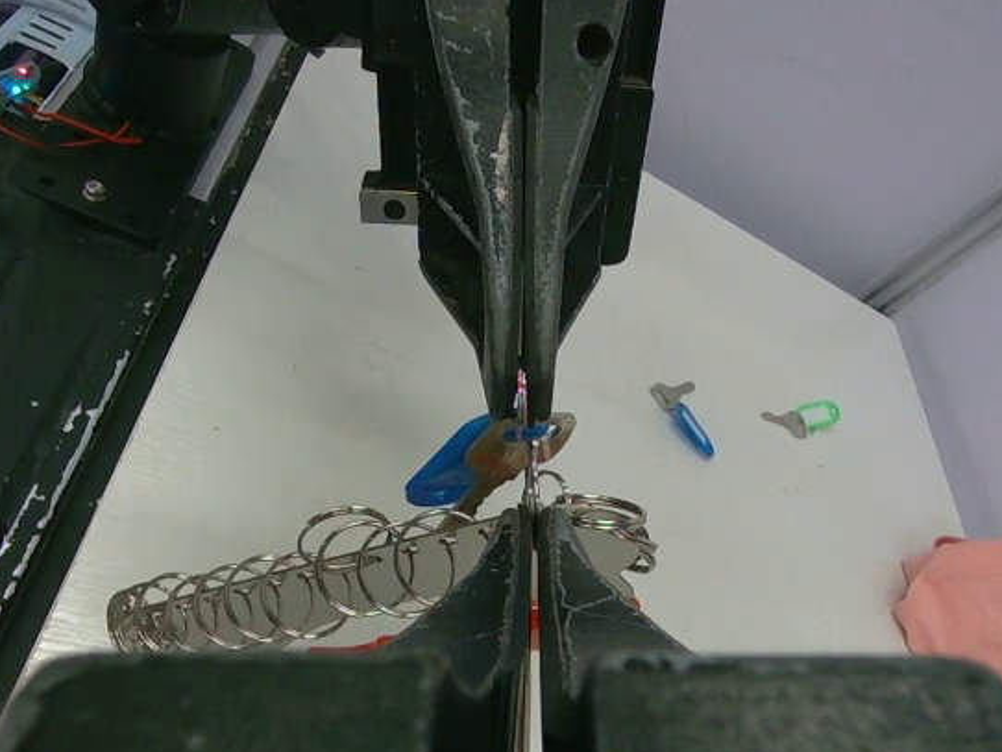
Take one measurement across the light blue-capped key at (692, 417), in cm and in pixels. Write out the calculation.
Actual size: about 5.8 cm
Edges: (670, 386), (714, 448)
Size in the image = sqrt((714 - 670)^2 + (448 - 386)^2) = 76 px
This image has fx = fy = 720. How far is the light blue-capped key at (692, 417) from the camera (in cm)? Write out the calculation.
Depth = focal length * actual size / size in the image = 720 * 5.8 / 76 = 54.9 cm
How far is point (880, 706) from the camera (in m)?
0.033
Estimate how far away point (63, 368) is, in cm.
32.2
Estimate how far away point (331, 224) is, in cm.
45.6
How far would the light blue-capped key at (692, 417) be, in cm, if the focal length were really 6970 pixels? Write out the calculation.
Depth = focal length * actual size / size in the image = 6970 * 5.8 / 76 = 531.9 cm
